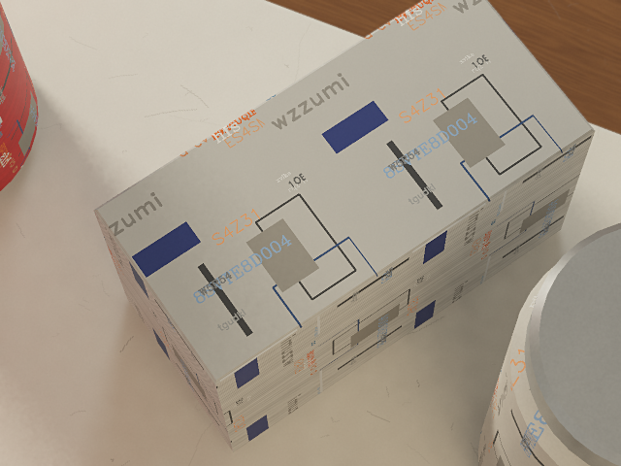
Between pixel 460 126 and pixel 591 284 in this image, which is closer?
pixel 591 284

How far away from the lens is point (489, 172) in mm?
452

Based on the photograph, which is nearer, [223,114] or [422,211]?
[422,211]

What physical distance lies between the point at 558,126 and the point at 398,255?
0.186ft

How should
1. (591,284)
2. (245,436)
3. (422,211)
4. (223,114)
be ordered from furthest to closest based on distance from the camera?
1. (223,114)
2. (245,436)
3. (422,211)
4. (591,284)

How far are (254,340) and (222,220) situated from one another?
3.4 centimetres

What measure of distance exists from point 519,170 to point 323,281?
0.198 ft

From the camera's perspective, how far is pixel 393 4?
1383mm

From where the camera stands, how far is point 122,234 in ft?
1.467

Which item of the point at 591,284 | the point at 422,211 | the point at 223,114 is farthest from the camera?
the point at 223,114

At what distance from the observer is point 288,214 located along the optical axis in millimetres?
448

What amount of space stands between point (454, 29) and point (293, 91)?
0.048 metres

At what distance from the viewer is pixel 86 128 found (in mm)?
543

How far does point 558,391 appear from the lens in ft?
1.247

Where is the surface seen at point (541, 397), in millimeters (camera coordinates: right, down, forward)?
(52, 37, 384)

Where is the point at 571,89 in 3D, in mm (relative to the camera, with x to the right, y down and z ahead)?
(208, -114, 1354)

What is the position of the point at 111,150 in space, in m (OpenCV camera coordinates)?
(-0.063, -0.026, 0.540)

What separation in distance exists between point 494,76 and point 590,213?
0.086m

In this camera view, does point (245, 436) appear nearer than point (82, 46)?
Yes

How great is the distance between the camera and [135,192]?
451 millimetres

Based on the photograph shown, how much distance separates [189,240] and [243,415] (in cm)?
5.8

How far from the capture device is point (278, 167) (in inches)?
17.84

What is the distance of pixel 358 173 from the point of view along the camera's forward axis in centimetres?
45.2
